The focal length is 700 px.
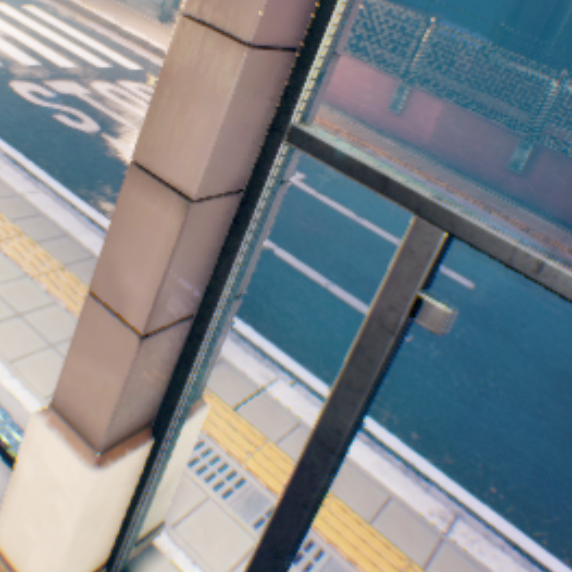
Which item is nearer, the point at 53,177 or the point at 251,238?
the point at 251,238

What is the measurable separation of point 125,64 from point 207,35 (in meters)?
10.4

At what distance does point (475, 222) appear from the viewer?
2202mm

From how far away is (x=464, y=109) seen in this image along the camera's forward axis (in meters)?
12.1

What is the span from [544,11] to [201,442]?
4257 centimetres

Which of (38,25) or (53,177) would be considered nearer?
(53,177)

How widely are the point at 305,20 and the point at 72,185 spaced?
5.25m

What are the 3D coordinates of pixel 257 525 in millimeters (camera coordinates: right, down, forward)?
(-180, 1219, 4120)

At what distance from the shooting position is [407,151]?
41.6 feet

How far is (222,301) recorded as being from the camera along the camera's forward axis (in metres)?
2.78

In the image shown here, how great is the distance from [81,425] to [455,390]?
438cm

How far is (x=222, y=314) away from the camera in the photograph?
2.85 meters

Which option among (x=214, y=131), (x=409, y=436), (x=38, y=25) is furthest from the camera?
(x=38, y=25)

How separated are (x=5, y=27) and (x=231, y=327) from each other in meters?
8.07

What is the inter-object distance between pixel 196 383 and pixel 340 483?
67.1 inches

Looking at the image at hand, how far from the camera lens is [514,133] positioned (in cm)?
1233

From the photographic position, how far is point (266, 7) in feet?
6.69

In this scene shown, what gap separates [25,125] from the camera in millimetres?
7815

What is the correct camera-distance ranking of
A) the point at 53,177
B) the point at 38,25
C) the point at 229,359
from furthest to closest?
1. the point at 38,25
2. the point at 53,177
3. the point at 229,359

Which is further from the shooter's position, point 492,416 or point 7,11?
point 7,11

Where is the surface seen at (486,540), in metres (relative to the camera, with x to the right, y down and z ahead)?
(1.25, 1.54, 5.13)

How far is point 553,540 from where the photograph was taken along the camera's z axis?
5.44 m

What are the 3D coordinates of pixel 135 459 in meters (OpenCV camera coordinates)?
(-0.64, 0.69, 3.08)
